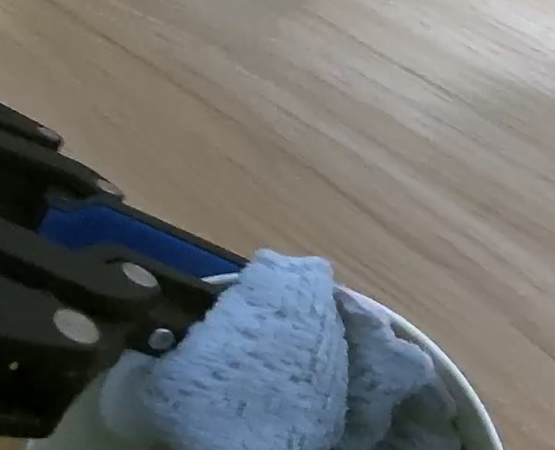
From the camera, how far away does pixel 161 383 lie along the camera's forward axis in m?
0.103

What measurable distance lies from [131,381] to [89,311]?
0.083 ft

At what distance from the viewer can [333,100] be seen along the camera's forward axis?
226mm

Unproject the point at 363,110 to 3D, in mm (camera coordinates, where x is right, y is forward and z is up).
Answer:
(32, 221, 43)

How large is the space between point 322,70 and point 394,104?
0.033 meters

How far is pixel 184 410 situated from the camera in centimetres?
10.0

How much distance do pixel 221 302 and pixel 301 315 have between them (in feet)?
0.048

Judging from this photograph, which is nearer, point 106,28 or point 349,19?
point 349,19

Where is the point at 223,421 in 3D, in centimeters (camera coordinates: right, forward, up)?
(-0.9, 9.8, -3.3)

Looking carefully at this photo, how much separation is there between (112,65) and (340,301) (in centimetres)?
19.7

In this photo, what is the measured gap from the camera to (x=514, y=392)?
17.2 centimetres

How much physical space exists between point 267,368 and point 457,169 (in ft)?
0.422

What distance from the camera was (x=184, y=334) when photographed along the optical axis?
106 millimetres

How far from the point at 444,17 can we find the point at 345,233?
101 millimetres

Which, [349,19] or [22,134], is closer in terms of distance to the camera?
[22,134]

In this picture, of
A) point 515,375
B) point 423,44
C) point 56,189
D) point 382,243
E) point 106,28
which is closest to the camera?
point 56,189

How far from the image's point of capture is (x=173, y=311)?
0.347 feet

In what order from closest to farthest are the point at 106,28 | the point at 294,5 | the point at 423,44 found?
the point at 423,44, the point at 294,5, the point at 106,28

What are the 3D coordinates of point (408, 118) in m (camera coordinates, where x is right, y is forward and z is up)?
(0.048, 0.215, 0.040)

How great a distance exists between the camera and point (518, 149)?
199 millimetres

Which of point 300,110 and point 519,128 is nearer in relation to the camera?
point 519,128

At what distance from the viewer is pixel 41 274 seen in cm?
8.6

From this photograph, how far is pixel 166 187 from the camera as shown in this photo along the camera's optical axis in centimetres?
23.2
